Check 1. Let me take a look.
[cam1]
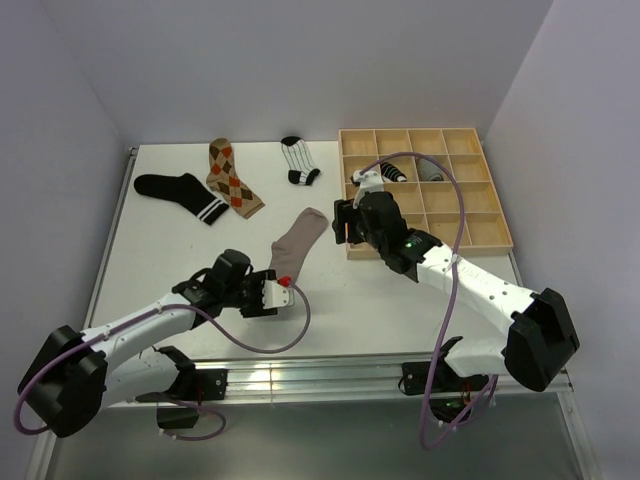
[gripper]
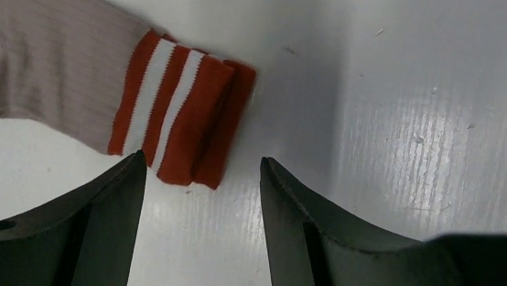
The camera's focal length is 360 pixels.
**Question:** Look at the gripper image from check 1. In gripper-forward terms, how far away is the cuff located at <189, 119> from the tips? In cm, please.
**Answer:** 3.3 cm

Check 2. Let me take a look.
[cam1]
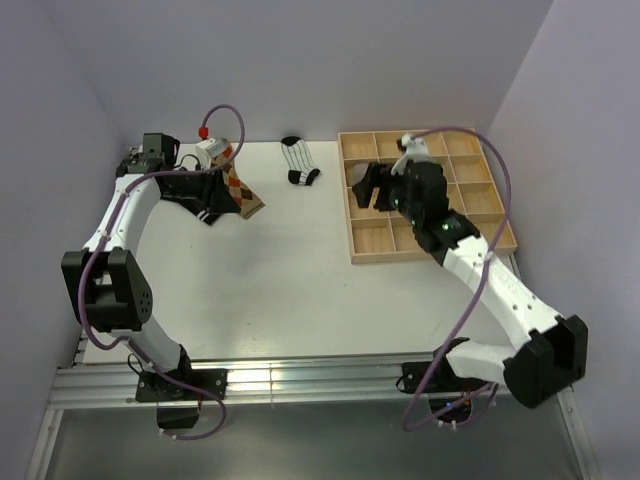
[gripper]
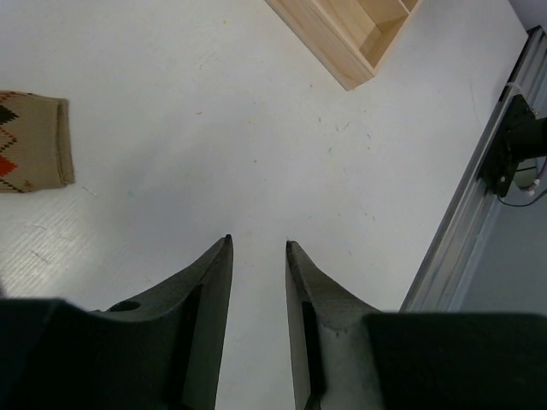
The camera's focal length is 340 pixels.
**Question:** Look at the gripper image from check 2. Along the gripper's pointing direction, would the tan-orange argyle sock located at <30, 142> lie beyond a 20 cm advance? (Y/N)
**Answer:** N

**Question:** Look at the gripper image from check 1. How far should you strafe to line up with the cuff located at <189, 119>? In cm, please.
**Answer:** 0.8 cm left

